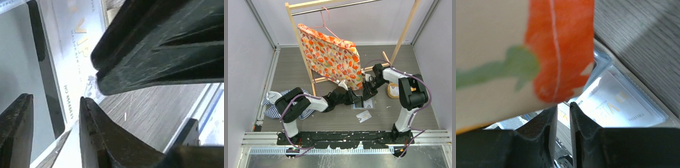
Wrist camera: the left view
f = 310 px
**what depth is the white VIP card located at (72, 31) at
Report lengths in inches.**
7.6

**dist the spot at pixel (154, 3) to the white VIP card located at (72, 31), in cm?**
7.0

